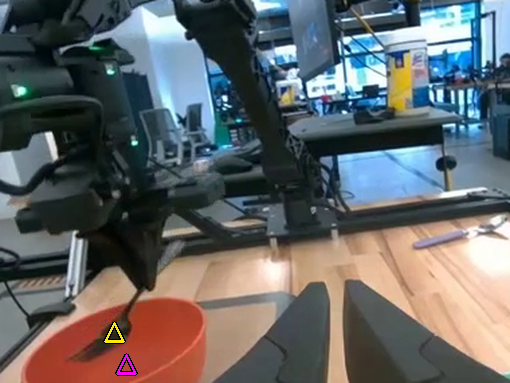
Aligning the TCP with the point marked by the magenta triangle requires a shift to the left.
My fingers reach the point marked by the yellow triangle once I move 18.7 centimeters to the left, 18.7 centimeters down and 25.5 centimeters forward.
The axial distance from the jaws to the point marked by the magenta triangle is 25.1 centimeters.
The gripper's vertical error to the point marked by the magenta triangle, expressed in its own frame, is 22.1 centimeters down.
